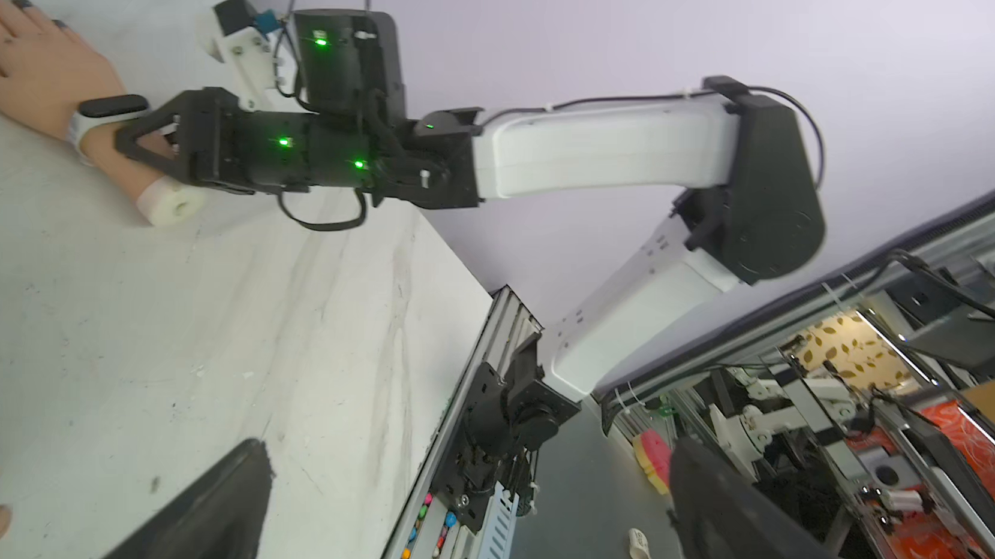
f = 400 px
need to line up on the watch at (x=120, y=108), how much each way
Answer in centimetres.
left 28.9 cm, up 2.5 cm
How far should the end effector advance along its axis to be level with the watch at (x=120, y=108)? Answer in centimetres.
27.7 cm
